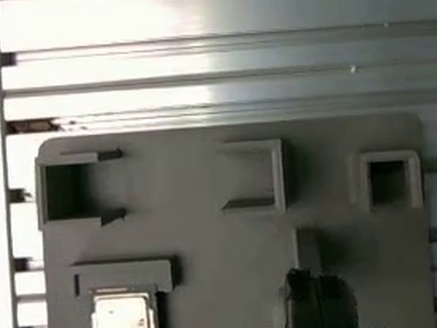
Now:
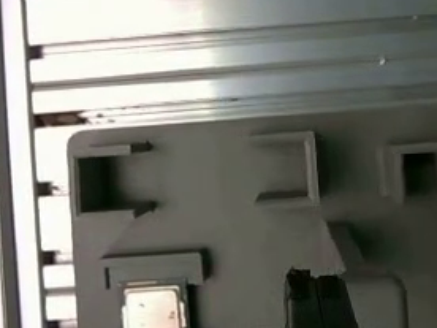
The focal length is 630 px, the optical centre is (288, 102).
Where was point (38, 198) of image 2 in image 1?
[10, 205]
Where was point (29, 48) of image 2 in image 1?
[1, 55]
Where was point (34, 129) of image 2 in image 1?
[5, 136]
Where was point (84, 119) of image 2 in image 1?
[57, 126]
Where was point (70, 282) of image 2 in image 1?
[41, 289]
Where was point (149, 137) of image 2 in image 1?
[120, 144]
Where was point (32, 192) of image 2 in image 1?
[4, 199]
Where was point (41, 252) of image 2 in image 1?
[13, 259]
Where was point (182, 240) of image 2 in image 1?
[152, 247]
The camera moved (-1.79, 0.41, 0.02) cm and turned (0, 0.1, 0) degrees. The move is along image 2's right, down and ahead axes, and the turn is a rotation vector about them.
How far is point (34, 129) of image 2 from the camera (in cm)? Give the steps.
In image 1: (5, 136)
Lens distortion: small
Without the rotation = (5, 136) rotated by (0, -0.1, 0) degrees = (4, 136)
Disparity in x = 4 − 34 = -30 px
Pixels from centre = 4 − 288 = -284 px
Depth = (focal length × move right − pixels from centre × move ahead) / disparity = (630 × (-1.79) − (-284) × 0.02) / (-30) = (-1127.7 − (-5.68)) / (-30) = -1122.02 / (-30) = 37.4 cm
